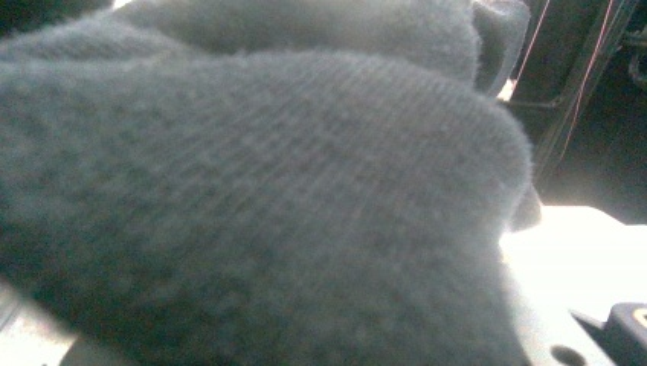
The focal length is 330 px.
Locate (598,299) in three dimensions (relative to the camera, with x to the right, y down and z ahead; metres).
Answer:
(0.376, 0.160, 0.447)

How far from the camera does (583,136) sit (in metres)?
1.421

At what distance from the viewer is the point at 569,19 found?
3.997ft

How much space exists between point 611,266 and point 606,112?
3.870 feet

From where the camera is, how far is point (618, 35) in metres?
1.210

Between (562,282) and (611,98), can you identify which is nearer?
(562,282)

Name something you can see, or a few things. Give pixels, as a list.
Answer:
- dark fabric (267, 189)

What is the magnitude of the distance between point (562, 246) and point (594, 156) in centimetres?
116.7

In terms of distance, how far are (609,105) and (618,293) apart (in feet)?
4.120

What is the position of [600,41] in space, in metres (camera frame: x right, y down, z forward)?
(1.051, -0.531, 1.241)

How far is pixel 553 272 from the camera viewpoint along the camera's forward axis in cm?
48.5

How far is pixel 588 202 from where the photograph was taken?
1.426m

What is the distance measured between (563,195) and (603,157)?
0.217 metres

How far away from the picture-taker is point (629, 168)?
1328 millimetres

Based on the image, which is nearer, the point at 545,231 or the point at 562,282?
the point at 562,282

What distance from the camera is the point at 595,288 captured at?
1.527 ft

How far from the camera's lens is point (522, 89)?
136.3 cm

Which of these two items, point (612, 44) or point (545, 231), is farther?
point (612, 44)
